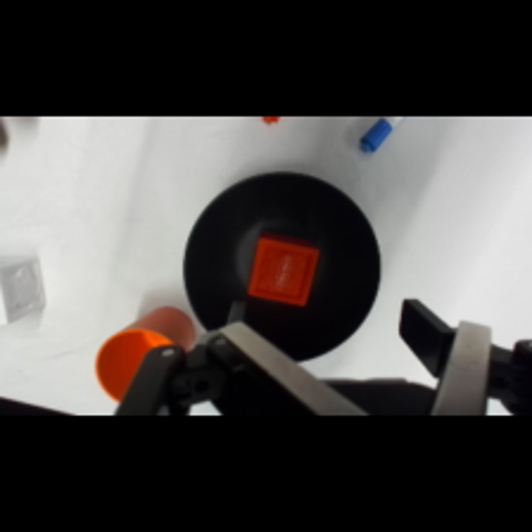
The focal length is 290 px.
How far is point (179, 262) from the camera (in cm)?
31.4
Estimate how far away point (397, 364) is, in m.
0.349
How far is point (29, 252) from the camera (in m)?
0.307
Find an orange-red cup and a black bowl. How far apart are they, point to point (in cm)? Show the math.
Orange-red cup: at (119, 357), depth ~ 28.0 cm
Black bowl: at (222, 245), depth ~ 29.1 cm
Difference across the image ~ 14.8 cm
Depth difference = 29.1 - 28.0 = 1.1 cm
Straight-line distance = sqrt(difference across the image**2 + depth difference**2) = sqrt(14.8**2 + 1.1**2) = 14.8 cm
